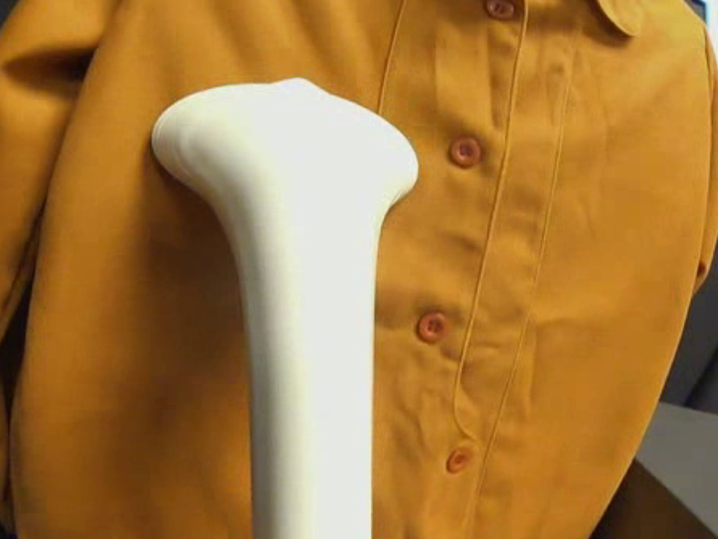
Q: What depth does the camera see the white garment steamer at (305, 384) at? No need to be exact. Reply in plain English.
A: 5 inches from the camera.
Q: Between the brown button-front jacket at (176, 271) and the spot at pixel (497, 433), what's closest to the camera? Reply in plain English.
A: It looks like the brown button-front jacket at (176, 271) is nearer.
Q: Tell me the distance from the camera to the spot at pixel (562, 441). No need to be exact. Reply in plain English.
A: That's 11 inches.
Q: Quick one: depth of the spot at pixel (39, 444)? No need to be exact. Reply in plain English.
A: That's 8 inches.
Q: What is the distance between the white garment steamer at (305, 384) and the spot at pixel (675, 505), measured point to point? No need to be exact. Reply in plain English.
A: 10 inches or so.
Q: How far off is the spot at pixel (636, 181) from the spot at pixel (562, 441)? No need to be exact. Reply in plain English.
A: About 7 inches, straight-line.
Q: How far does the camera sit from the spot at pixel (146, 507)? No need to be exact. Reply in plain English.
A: 9 inches.
